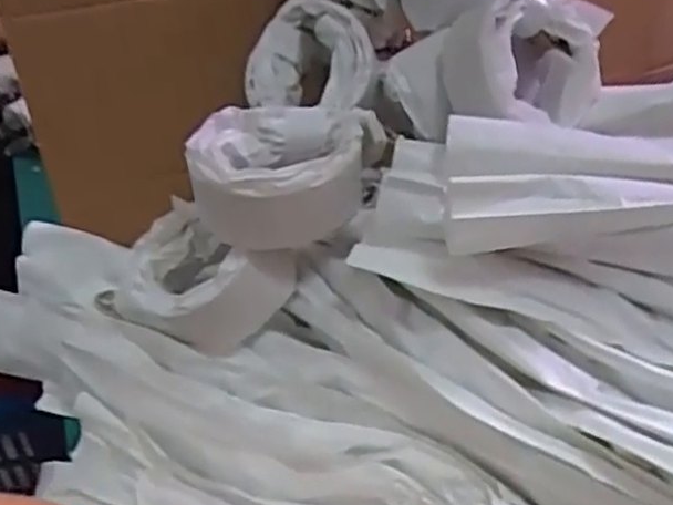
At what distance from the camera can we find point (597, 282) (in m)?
0.47

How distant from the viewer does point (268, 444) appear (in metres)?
0.48

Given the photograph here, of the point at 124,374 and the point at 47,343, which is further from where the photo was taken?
the point at 47,343

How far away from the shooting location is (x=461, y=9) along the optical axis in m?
0.52

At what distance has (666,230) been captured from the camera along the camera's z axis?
1.437ft

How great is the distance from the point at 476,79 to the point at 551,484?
0.23m

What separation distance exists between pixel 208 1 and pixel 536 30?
0.25 meters

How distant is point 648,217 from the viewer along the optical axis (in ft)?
1.43

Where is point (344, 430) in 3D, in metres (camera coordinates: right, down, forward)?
(0.005, 0.100, 0.472)

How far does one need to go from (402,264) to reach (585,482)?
0.16 meters

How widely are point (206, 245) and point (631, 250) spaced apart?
0.902 ft

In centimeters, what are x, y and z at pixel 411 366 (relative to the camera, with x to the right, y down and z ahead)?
(4.3, 6.4, 47.1)

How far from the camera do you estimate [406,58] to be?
55.9cm

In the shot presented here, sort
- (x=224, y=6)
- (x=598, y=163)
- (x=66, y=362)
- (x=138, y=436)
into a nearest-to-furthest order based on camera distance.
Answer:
(x=598, y=163), (x=138, y=436), (x=66, y=362), (x=224, y=6)

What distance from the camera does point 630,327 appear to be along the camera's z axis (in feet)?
1.49

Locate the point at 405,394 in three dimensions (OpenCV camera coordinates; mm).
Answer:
(40, 81, 471)

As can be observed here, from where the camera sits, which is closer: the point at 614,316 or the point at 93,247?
the point at 614,316

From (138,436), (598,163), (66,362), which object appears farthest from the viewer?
(66,362)

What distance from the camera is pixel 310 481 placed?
467 mm

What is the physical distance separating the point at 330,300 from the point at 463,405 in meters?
0.12

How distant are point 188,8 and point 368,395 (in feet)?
1.06

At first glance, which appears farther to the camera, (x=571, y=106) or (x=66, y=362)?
(x=66, y=362)

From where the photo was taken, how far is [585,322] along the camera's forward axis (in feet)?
1.49
